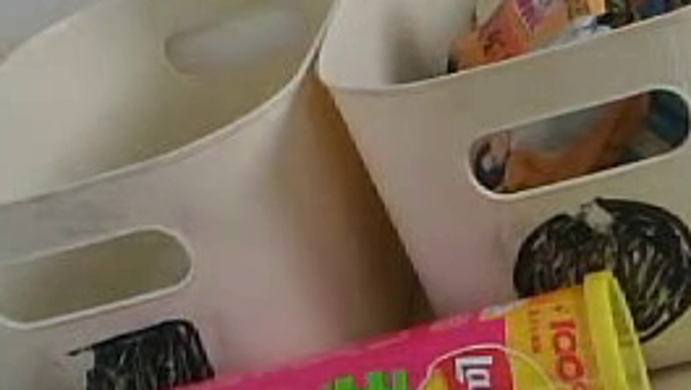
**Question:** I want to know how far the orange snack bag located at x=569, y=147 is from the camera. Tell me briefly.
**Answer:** Depth: 49.3 cm.

